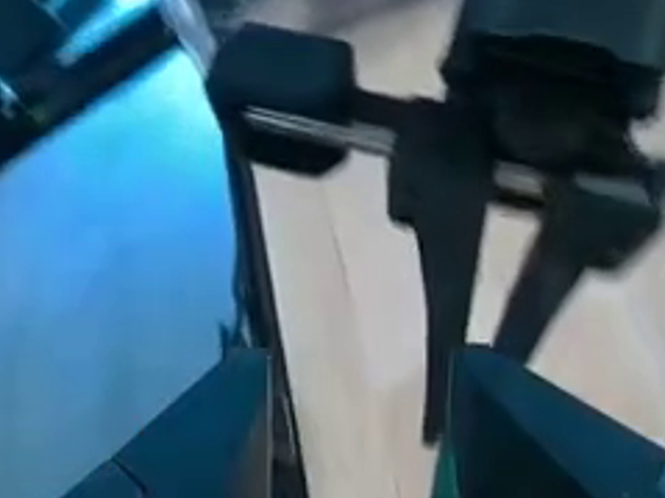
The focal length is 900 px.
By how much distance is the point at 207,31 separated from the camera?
0.73 metres

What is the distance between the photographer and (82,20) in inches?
125.34

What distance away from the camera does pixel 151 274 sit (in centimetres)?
219.2

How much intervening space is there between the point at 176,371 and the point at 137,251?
1.427 feet

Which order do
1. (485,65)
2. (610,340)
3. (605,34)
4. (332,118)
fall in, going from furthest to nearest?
(610,340), (332,118), (485,65), (605,34)

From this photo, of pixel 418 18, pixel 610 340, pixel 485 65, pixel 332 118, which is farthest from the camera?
pixel 418 18

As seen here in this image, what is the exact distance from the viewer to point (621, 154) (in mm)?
255

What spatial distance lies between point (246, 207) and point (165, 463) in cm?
57.9

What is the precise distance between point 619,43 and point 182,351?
1.83 meters

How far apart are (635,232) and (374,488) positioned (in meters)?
0.26

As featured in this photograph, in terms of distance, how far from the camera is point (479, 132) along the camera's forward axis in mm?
257

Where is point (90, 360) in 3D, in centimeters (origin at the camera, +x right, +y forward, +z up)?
(-57.9, 213.5, -26.5)

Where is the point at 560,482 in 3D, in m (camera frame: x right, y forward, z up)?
(0.018, 0.075, -0.019)

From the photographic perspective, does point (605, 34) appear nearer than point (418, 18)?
Yes

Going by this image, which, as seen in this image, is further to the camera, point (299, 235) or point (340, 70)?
point (299, 235)

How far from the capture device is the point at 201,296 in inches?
80.48

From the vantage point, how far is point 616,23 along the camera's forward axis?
0.21 meters

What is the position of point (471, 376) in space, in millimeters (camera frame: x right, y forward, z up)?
(15, 97, -14)

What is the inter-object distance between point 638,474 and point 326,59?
7.94 inches

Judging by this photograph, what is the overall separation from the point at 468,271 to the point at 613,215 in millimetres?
42

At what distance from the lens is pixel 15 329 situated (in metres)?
2.37

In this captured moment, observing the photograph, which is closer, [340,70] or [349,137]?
[340,70]

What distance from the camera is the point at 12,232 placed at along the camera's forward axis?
8.721 ft
